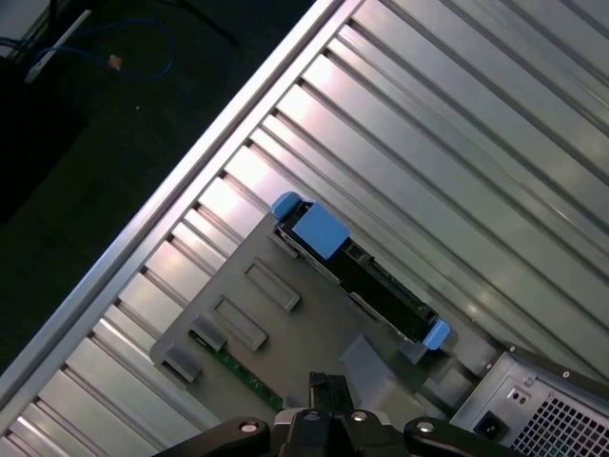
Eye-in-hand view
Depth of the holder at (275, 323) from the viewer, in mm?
Approximately 350 mm

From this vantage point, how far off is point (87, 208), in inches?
Approximately 47.1 in

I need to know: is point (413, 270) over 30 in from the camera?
No

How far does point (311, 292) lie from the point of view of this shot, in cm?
Approximately 35.3 cm

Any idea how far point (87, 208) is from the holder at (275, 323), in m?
Approximately 1.092 m

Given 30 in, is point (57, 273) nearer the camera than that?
No

